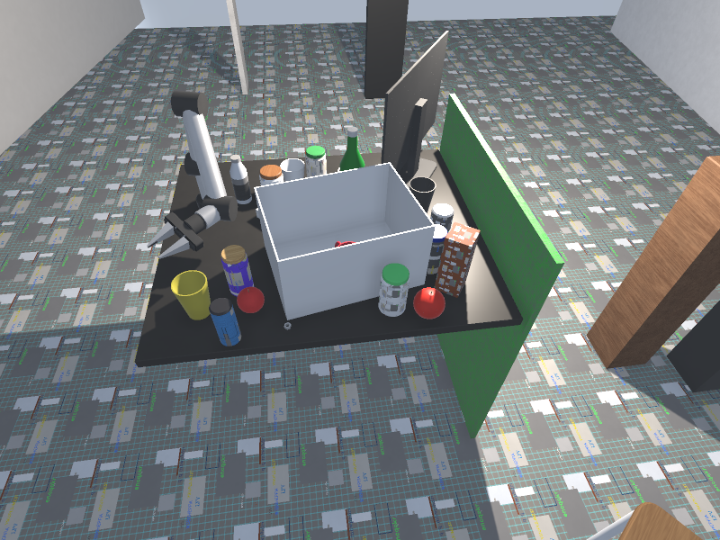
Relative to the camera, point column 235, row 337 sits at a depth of 1.09 metres.
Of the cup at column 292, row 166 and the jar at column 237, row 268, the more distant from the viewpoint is the cup.
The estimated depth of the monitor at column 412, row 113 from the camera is 1.44 metres.
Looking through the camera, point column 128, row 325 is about 2.07 metres away.
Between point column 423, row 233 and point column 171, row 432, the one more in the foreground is point column 423, row 233.
